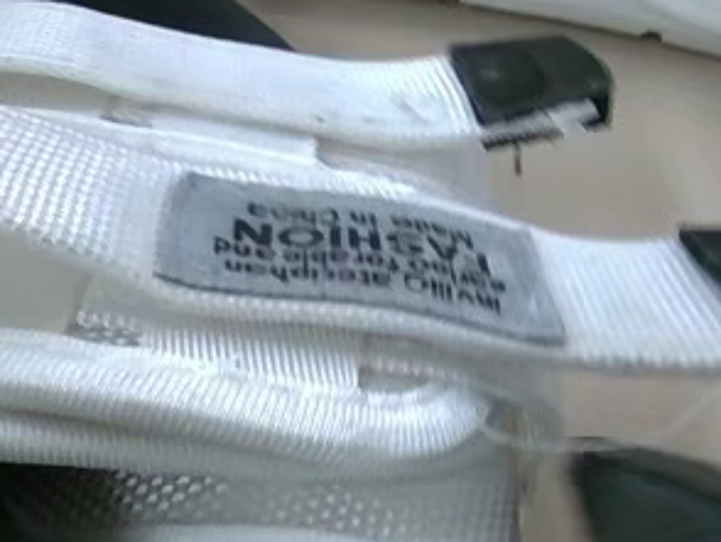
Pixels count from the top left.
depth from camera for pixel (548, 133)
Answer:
Estimated at 129 mm.
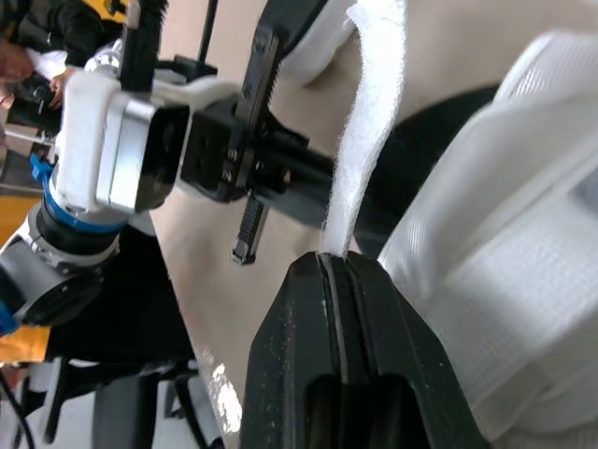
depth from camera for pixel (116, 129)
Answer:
Estimated at 121 mm.
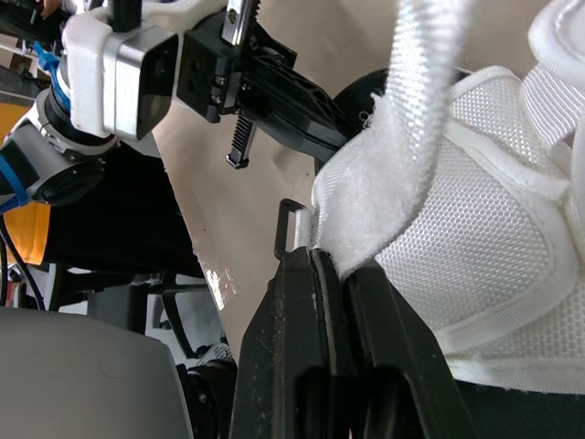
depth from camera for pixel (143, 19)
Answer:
Estimated at 158 mm.
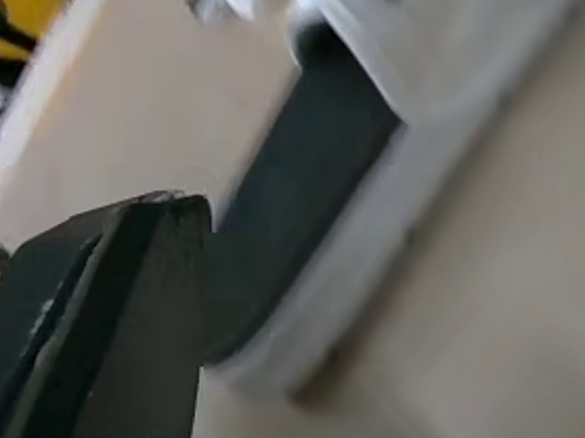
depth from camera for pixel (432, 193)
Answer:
Estimated at 246 mm.
